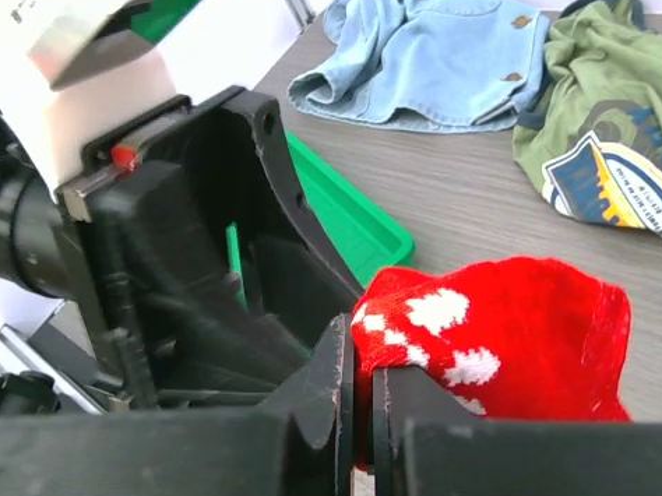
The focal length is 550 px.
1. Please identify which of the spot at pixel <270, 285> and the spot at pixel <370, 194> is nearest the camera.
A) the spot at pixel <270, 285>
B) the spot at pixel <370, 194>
A
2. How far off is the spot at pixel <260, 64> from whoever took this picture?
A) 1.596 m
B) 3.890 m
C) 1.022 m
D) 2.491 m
C
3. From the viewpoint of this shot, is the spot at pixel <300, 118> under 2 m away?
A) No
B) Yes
B
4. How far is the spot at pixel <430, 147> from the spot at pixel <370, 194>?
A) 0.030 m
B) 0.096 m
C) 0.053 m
B
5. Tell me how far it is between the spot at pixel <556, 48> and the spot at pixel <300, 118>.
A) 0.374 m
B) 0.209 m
A
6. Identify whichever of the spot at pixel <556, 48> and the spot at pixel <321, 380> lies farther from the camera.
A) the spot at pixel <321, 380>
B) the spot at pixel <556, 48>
B
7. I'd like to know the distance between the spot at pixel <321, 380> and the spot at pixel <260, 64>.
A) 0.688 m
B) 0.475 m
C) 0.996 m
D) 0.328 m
C
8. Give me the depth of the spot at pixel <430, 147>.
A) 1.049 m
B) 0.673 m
B
